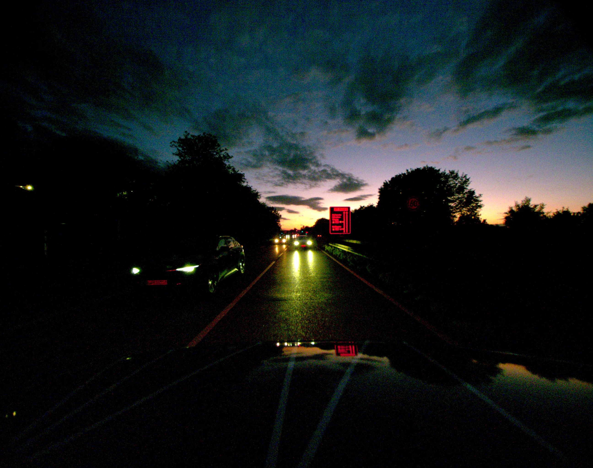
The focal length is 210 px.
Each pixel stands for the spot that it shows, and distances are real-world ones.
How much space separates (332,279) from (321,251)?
12.1 meters

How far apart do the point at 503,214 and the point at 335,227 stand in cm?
2539

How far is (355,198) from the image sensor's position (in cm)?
2441

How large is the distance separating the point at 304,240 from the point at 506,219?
29.1 metres

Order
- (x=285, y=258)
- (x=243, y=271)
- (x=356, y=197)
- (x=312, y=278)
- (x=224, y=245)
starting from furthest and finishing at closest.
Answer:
(x=356, y=197) > (x=285, y=258) > (x=243, y=271) > (x=312, y=278) > (x=224, y=245)

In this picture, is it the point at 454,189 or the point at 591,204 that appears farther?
the point at 591,204

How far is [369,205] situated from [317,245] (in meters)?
31.1

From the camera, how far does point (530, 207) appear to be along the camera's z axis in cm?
2819

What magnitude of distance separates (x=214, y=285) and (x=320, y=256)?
1000 cm

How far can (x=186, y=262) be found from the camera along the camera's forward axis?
5473mm

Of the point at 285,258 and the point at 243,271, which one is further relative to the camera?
the point at 285,258

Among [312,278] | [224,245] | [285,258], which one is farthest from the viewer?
[285,258]

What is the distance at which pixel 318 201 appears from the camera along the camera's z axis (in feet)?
81.7

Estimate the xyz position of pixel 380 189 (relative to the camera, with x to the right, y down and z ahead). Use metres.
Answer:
(15.45, -8.77, 38.86)

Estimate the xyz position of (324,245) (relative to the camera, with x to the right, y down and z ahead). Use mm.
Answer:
(2955, 1026, 23115)

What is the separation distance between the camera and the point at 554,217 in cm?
4709

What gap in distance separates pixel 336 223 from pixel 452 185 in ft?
59.1

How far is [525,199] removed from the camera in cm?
2796

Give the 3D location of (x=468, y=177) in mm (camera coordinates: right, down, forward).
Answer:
(22691, -7724, 27592)

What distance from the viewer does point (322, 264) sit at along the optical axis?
37.3 feet

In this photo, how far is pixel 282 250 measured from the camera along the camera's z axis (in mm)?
22512

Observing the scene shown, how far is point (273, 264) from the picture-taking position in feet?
38.2

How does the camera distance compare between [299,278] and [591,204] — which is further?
[591,204]
